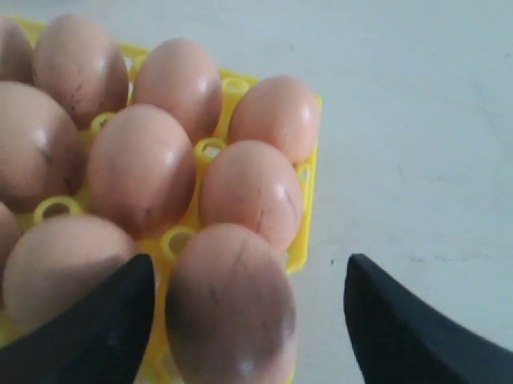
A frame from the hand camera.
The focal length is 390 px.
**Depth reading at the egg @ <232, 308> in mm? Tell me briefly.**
Maybe 107 millimeters.

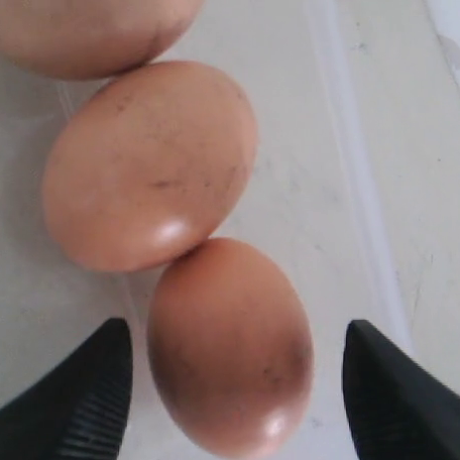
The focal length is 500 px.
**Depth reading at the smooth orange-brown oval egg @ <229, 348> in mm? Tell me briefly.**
Maybe 107 millimeters.

